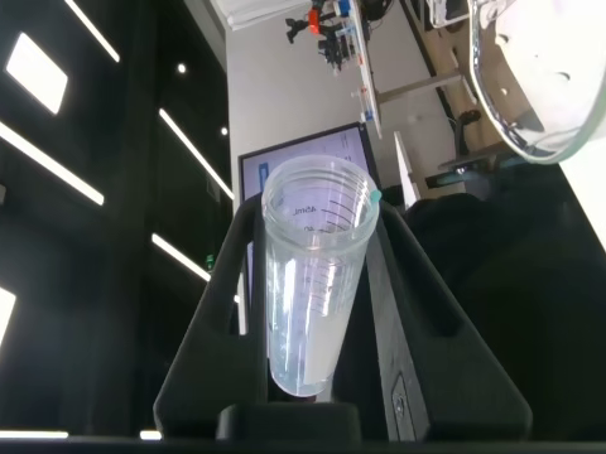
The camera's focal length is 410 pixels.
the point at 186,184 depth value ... 551 cm
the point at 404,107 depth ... 385 cm
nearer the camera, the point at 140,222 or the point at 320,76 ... the point at 320,76
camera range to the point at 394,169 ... 358 cm
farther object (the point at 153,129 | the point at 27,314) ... the point at 153,129
